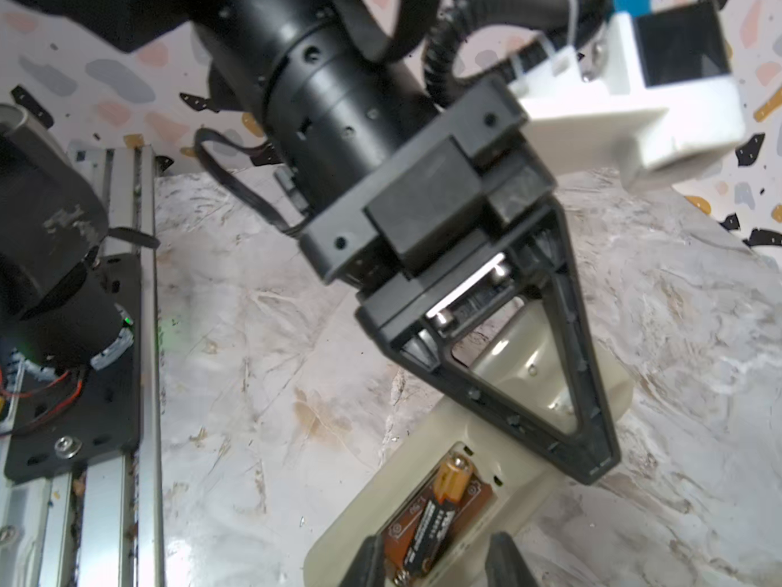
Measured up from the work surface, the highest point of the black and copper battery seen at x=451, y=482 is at 15.4 centimeters.
